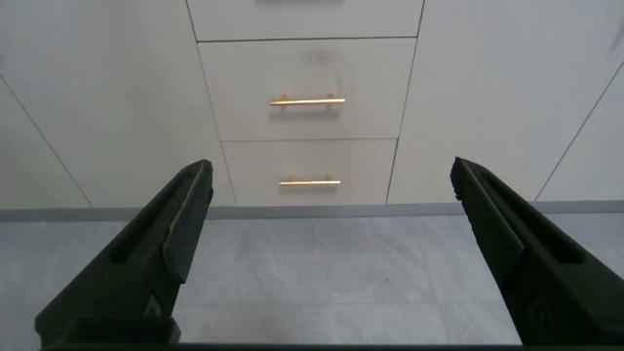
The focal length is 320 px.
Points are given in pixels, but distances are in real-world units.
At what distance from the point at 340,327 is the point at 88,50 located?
79.2 centimetres

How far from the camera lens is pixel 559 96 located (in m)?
0.668

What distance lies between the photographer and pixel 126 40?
57.4cm

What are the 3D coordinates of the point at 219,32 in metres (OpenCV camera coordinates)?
(-0.160, -0.259, 0.566)

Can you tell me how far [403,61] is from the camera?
608 millimetres

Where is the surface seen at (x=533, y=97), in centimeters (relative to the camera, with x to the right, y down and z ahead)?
(48.0, -17.1, 66.7)

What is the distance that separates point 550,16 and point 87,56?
85.2cm

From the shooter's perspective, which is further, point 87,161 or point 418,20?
point 87,161

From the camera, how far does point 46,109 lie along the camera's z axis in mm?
689

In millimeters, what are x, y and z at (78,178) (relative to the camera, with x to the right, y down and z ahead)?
(-619, 6, 844)

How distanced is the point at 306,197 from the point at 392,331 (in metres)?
0.391

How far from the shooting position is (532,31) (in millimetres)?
570

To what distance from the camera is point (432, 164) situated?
2.602 feet

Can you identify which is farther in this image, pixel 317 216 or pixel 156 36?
pixel 317 216

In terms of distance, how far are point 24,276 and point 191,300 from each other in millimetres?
513

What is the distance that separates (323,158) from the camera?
77.0 cm

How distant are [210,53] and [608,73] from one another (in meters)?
0.792

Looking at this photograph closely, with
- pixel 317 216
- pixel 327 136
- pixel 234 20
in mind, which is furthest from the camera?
pixel 317 216

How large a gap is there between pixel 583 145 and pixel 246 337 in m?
0.941

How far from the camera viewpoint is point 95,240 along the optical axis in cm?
97.0

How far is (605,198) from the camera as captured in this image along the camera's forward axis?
0.902 m

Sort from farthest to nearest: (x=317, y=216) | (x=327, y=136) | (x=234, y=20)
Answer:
(x=317, y=216) → (x=327, y=136) → (x=234, y=20)

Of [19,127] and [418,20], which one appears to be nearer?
[418,20]
